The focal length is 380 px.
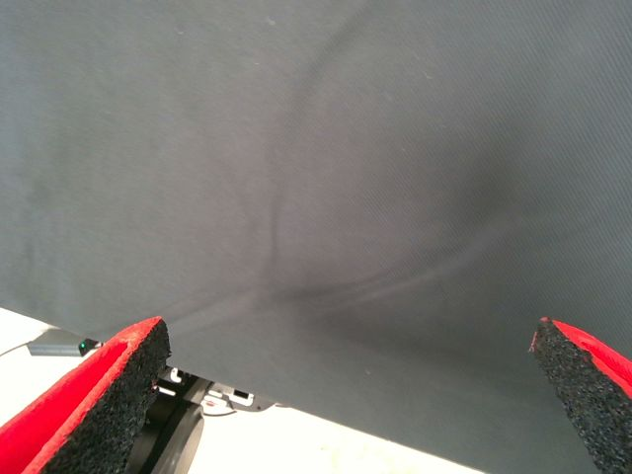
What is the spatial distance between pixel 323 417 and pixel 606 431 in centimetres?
14.1

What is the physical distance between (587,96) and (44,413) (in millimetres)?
169

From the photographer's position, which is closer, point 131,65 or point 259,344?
point 131,65

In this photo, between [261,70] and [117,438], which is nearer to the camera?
[117,438]

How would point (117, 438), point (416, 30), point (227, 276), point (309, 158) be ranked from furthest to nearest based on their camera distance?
point (227, 276) > point (309, 158) > point (416, 30) > point (117, 438)

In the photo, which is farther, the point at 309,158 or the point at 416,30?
the point at 309,158

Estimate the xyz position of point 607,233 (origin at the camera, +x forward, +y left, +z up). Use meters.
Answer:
(0.141, -0.108, 0.004)

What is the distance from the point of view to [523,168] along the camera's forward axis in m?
0.137

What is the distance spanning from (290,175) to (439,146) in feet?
0.188

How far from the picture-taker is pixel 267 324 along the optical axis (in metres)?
0.178

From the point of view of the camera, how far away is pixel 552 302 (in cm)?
15.4

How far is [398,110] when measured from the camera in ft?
0.448

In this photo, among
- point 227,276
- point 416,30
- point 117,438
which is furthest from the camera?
point 227,276

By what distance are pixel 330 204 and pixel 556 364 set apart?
93 millimetres

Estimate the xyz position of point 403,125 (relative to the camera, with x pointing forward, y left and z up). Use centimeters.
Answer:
(13.8, -3.1, 4.3)

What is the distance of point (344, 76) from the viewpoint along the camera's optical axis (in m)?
0.135

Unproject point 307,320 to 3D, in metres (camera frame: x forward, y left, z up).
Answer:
(0.174, 0.005, -0.035)

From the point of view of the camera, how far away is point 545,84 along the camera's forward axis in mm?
127

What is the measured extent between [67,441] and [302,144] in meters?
0.116

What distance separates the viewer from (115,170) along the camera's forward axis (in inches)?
6.32

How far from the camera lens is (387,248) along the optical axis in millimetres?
156

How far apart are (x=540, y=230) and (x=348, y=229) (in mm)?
74

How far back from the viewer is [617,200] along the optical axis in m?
0.136
